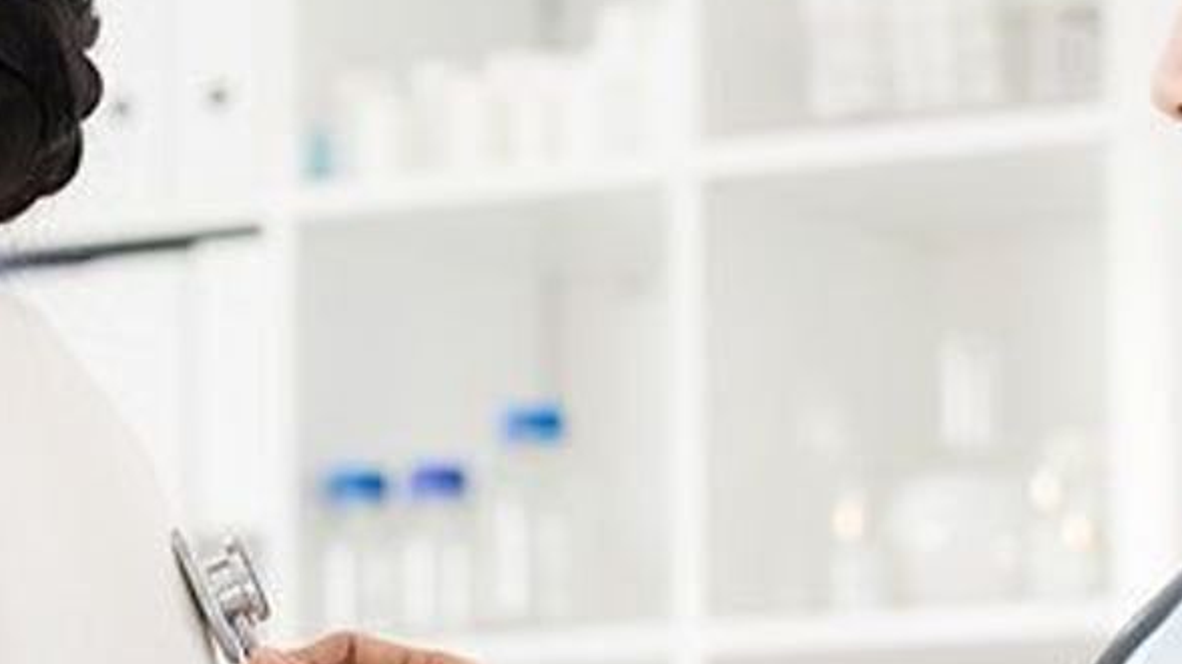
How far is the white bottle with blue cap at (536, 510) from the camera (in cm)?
510.0
